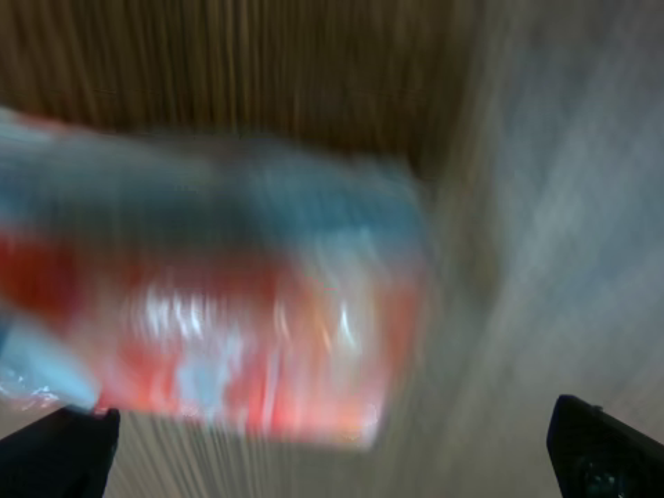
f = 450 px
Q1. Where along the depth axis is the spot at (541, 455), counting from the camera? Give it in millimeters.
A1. 157

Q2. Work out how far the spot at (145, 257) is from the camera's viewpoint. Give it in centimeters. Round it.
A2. 7

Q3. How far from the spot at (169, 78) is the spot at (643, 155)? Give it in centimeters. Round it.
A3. 9

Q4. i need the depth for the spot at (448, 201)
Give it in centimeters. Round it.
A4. 9

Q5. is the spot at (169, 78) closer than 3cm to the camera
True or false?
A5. false

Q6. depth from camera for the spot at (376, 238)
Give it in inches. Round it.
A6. 3

